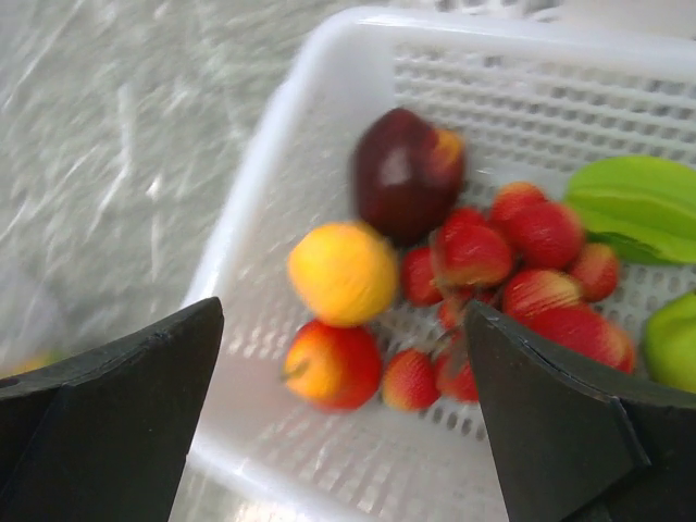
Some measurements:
Query: If the picture were rotated 90 degrees to the left, would the green apple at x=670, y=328 sit below or above the red-yellow fruit at x=535, y=290? Format: JSON
Result: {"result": "above"}
Query: Which direction, left or right, is a sideways-moving arm going if it passes over the red-yellow fruit at x=535, y=290 before the green apple? Format: JSON
Result: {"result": "right"}
